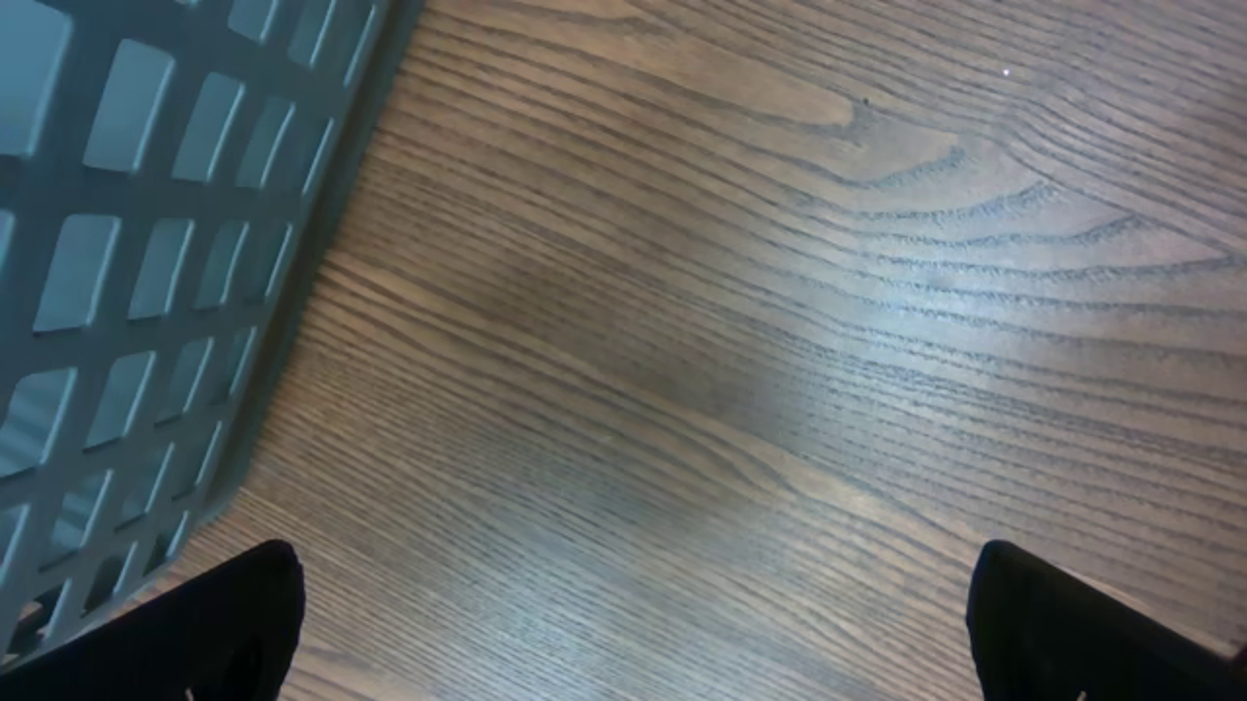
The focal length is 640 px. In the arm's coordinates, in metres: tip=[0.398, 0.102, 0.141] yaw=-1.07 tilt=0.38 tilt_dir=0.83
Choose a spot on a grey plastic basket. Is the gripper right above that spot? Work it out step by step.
Grey plastic basket: at (188, 108)
Spot straight below the gripper: (675, 403)
Offset right in the image ≈ -0.106 m
Offset up in the image ≈ 0.083 m
Image right, in the arm's axes = (cos(yaw), sin(yaw)) = (cos(-1.07), sin(-1.07)) = (0.480, -0.877)
Image up, in the arm's axes = (-sin(yaw), cos(yaw)) = (0.877, 0.480)
Move = offset right · image right + offset up · image up = -0.106 · (0.480, -0.877) + 0.083 · (0.877, 0.480) = (0.022, 0.133) m
Target = tip + move = (0.398, 0.102) + (0.022, 0.133) = (0.420, 0.235) m
Length of the move = √(0.022² + 0.133²) = 0.135 m
Lined up (within 0.02 m)? 0.135 ≥ 0.02, so no
